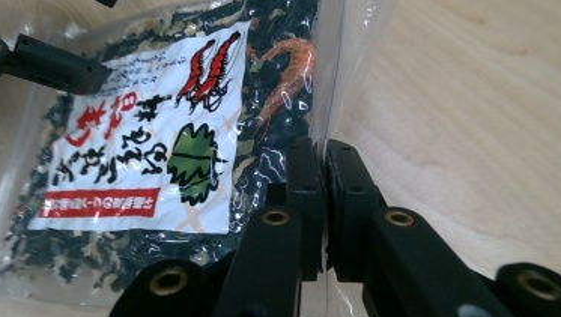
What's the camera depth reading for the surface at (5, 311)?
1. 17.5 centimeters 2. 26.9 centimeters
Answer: 1.
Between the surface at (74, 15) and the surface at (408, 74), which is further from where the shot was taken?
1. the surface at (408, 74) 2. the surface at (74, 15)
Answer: 2.
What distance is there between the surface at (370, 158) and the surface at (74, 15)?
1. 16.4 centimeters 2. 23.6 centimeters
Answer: 2.
